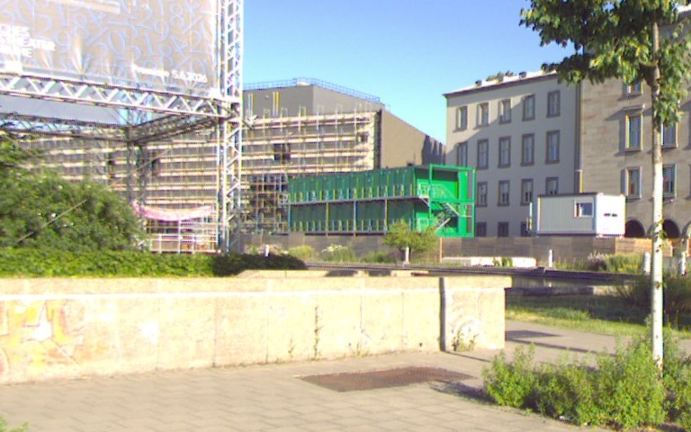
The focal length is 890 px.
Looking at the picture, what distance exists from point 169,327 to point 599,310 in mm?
10586

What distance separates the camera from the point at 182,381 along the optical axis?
8738mm

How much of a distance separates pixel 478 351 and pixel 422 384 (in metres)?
2.63

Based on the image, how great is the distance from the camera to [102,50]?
16.1 meters

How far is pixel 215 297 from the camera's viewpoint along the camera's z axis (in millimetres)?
9779

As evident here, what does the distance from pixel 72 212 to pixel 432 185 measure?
59510mm

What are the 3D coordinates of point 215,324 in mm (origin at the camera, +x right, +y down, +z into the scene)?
(-1328, 1110, 9761)

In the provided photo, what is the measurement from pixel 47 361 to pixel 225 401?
2098mm

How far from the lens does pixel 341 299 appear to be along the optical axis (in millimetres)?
10602

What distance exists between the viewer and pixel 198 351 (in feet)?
31.8

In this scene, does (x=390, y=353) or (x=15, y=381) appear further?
(x=390, y=353)

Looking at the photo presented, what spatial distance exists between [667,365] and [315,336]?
4118 millimetres

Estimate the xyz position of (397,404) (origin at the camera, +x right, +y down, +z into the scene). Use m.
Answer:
(0.45, 1.54, 7.54)

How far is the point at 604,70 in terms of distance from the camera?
313 inches

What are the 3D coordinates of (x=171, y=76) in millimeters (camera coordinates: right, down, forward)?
(-2954, -2345, 16548)

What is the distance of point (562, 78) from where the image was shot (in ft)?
27.8

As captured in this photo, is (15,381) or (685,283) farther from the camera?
(685,283)

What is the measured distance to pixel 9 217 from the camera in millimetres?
16264

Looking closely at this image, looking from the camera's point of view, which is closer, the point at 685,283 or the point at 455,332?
the point at 455,332

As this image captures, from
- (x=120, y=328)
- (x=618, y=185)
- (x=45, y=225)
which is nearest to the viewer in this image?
(x=120, y=328)

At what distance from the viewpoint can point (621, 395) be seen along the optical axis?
6.89 m

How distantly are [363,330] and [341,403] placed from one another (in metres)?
3.16

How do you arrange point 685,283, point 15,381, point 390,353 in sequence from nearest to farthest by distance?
point 15,381, point 390,353, point 685,283
